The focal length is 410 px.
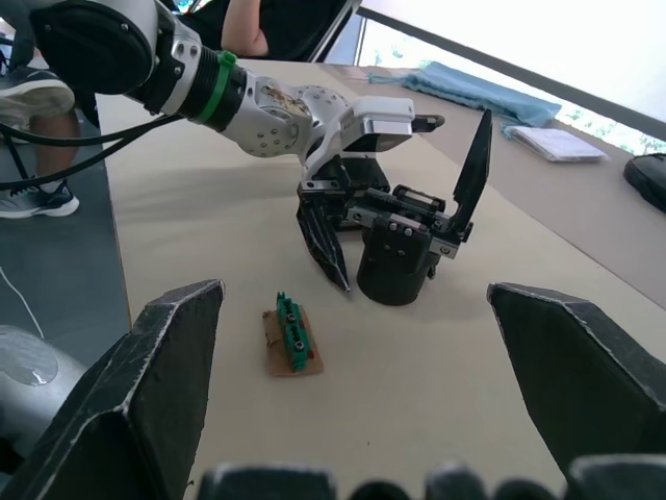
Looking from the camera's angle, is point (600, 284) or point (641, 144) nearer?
point (600, 284)

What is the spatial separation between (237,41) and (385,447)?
1.20 metres

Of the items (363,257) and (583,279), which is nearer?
(363,257)

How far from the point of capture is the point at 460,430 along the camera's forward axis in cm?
20.7

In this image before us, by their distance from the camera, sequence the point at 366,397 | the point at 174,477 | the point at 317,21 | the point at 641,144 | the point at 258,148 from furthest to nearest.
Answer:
the point at 317,21, the point at 641,144, the point at 258,148, the point at 366,397, the point at 174,477

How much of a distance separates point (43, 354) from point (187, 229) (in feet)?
0.60

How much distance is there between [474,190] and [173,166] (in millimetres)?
281

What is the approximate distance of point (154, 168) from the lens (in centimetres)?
37.9

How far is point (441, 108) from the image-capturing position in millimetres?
702

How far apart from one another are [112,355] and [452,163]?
0.49m

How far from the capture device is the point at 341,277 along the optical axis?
0.920 ft

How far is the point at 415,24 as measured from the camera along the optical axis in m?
1.24

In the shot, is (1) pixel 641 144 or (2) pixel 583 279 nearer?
(2) pixel 583 279

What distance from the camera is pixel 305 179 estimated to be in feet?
1.03

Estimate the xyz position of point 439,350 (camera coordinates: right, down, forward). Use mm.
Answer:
(65, 63, 252)

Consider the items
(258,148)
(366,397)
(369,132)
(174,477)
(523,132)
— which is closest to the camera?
(174,477)

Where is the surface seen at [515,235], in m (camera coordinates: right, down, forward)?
(0.172, -0.011, 0.386)

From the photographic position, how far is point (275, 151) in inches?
13.58

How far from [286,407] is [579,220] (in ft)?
1.27

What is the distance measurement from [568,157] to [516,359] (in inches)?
23.23

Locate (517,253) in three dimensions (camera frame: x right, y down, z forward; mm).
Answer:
(163, 5, 362)

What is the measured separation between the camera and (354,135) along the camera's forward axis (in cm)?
27.8

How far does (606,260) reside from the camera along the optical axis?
37.9cm
